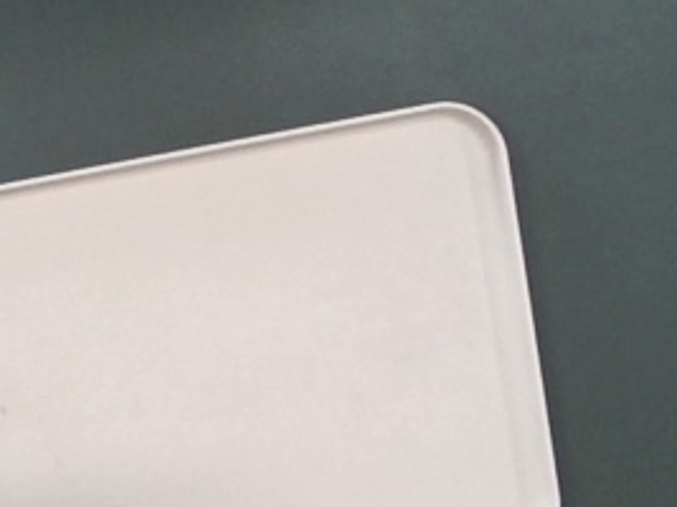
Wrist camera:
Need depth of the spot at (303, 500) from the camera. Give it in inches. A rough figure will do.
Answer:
around 22 in
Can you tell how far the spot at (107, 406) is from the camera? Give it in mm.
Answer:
around 548 mm
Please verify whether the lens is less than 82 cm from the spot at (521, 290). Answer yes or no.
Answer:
yes
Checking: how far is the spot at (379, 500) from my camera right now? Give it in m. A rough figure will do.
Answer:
around 0.57 m
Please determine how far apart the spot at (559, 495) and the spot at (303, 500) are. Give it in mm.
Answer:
around 147 mm
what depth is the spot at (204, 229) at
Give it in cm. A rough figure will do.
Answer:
around 54 cm
